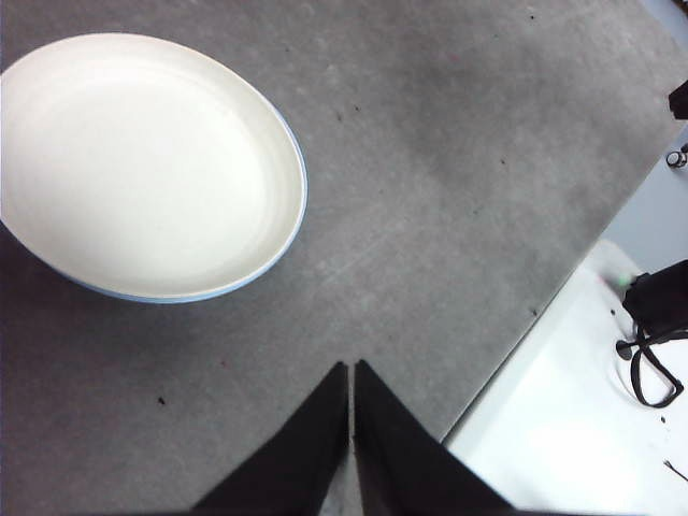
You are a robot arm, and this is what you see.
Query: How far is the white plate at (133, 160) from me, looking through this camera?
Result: Maybe 339 mm.
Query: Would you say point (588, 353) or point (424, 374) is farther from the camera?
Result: I'd go with point (588, 353).
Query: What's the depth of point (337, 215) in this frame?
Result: 404 mm.
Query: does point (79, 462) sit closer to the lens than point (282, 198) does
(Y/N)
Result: Y
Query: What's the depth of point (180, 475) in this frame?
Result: It's 291 mm away.
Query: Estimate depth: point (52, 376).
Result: Roughly 284 mm from the viewpoint.
